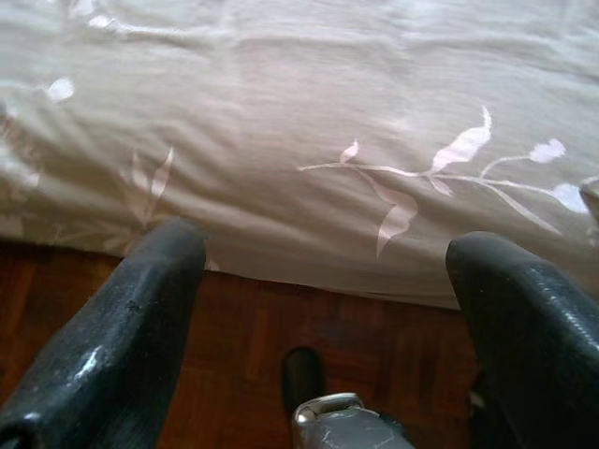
Input: Can you tell how far the surface at (236, 155) is from the camera?
(1) 1212 mm
(2) 286 mm
(3) 749 mm
(4) 462 mm
Output: 2
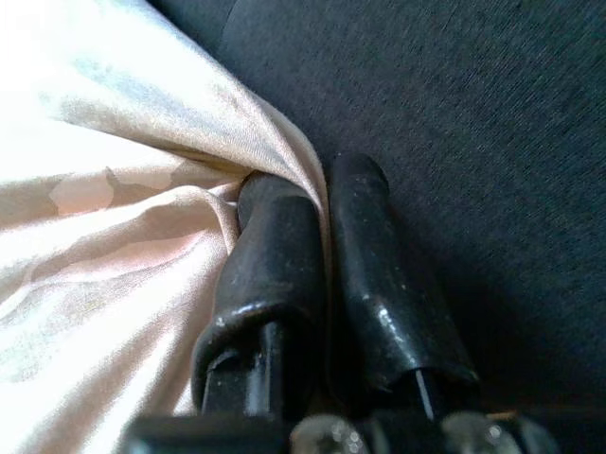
Input: Can you tell how far the surface at (550, 132) is from the camera?
(1) 107 mm
(2) 222 mm
Output: 1
